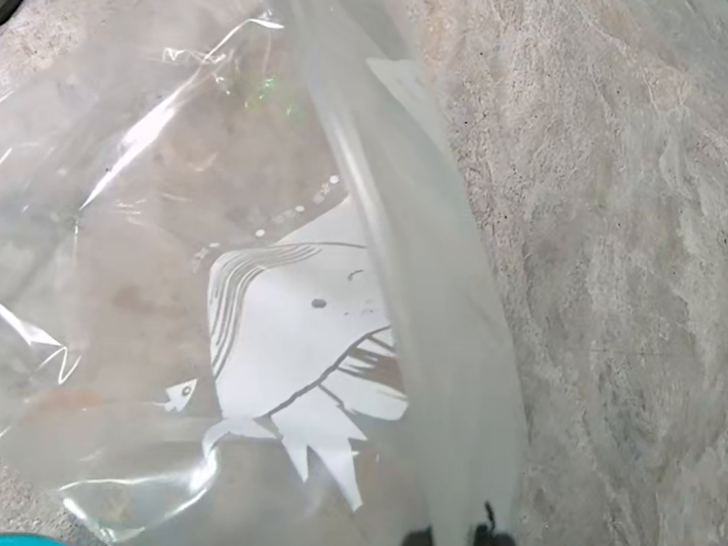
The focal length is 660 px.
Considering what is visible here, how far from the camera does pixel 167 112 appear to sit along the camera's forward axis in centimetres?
31.9

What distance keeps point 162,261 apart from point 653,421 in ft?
1.047

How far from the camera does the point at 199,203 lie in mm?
318

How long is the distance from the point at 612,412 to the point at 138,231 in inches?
11.60

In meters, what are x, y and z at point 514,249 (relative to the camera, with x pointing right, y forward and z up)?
(0.095, 0.399, 0.014)

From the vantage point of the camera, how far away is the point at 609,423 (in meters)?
0.413

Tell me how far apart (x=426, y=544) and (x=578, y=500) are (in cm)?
34.1

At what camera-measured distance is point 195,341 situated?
30.6 cm

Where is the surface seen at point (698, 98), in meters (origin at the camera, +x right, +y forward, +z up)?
(0.273, 0.493, 0.132)

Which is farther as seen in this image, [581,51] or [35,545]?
[581,51]

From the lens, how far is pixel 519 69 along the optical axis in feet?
1.371

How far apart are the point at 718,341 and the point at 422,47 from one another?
29.6cm

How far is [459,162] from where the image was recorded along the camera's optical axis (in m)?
0.390

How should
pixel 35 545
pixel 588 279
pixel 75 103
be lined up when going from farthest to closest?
pixel 588 279
pixel 75 103
pixel 35 545

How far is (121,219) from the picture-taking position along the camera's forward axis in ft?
1.009

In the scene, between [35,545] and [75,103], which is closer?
[35,545]

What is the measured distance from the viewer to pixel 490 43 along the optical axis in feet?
1.348

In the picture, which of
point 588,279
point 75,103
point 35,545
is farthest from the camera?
point 588,279

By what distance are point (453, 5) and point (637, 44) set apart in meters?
0.167

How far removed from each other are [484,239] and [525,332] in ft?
0.190

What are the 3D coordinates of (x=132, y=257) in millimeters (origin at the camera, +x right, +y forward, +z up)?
(-97, 307, 8)

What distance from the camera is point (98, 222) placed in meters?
0.305
